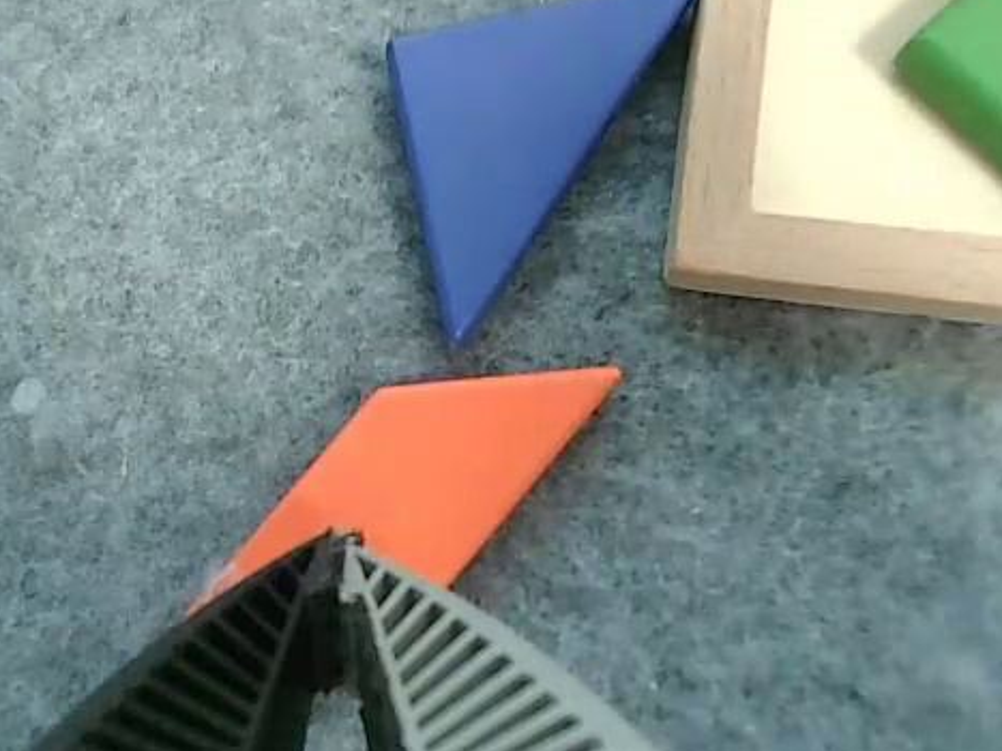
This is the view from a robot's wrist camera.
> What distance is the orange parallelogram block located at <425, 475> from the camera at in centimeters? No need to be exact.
About 13 centimeters
